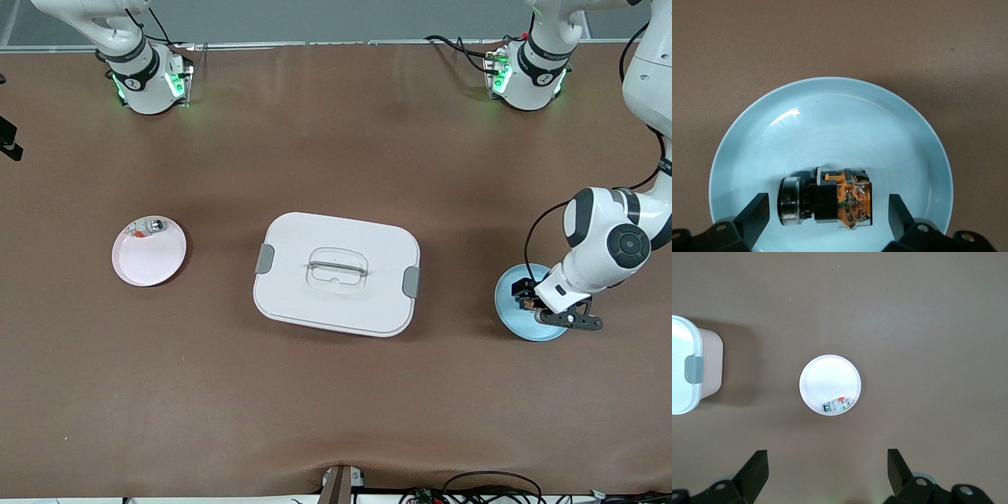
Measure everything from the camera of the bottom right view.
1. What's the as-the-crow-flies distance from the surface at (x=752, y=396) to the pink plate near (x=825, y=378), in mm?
240
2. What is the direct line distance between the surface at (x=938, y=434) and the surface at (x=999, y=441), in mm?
194
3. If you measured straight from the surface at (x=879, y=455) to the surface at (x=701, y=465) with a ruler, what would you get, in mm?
597
